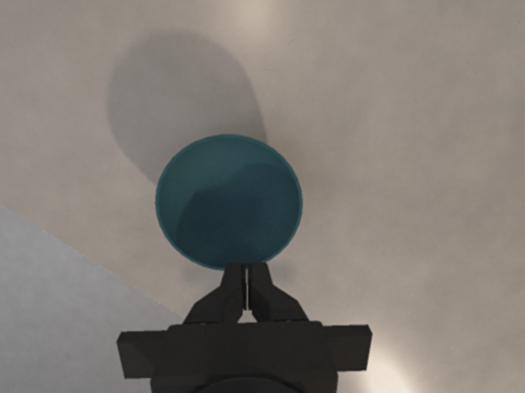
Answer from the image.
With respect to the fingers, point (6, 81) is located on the left.
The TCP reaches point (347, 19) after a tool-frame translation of 92mm right, 162mm up and 155mm forward.
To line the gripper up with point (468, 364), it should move 305mm right and 261mm down.
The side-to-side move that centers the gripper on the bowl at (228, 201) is 20mm left.
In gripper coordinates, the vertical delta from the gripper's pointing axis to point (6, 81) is 109mm up.
